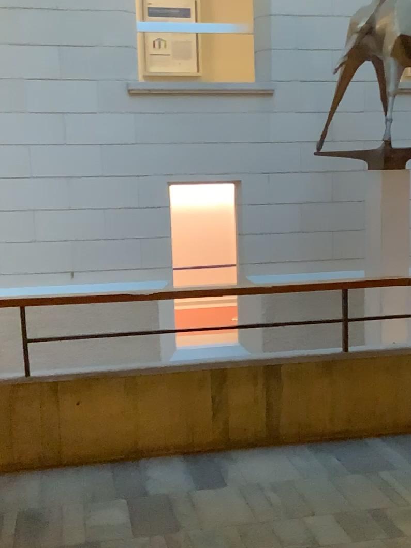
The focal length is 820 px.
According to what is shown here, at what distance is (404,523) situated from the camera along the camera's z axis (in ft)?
11.7

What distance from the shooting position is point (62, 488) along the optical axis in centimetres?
418

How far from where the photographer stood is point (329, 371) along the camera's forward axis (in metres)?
4.83

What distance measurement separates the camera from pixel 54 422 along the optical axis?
14.9 ft

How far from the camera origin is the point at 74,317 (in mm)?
4644

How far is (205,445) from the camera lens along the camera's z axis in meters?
4.70

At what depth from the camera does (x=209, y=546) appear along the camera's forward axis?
3.43 metres
